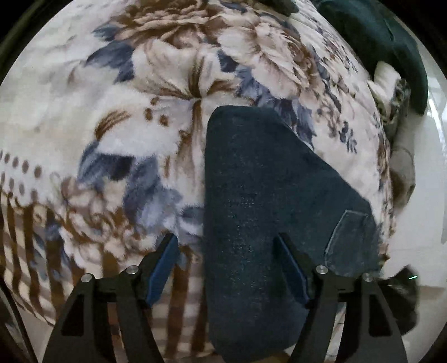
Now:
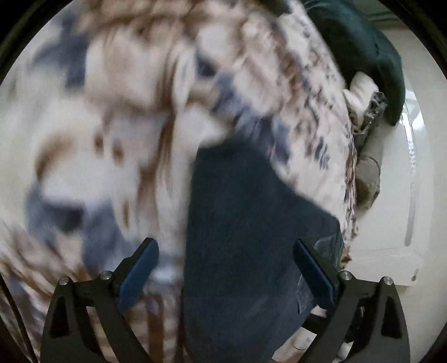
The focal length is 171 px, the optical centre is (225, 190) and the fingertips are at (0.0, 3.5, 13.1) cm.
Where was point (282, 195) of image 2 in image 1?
[303, 167]
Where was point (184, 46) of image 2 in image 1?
[208, 48]
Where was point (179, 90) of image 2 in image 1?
[206, 81]
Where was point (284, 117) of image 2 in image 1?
[304, 100]
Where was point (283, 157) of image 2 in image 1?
[306, 135]
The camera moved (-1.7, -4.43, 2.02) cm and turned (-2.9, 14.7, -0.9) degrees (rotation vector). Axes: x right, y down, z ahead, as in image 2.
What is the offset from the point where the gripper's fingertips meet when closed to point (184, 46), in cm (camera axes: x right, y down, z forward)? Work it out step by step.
In image 1: (208, 48)
Lens distortion: too large to triangulate
Depth by eye ≈ 11.4 cm
Right of the camera ≈ -3.8 cm
Down from the camera ≈ -13.4 cm
Offset = (right, down, depth) - fingertips = (-3.8, -13.4, 11.4) - (0.0, 3.5, 13.1) = (-3.8, -16.9, -1.7) cm
Is that point where the fingertips would close? no
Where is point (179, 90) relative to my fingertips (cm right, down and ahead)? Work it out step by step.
In image 1: (206, 81)
Lens distortion: too large to triangulate
Depth by eye ≈ 11.8 cm
Right of the camera ≈ -3.7 cm
Down from the camera ≈ -8.0 cm
Offset = (right, down, depth) - fingertips = (-3.7, -8.0, 11.8) - (0.0, 3.5, 13.1) = (-3.7, -11.5, -1.3) cm
Is that point where the fingertips would close? no
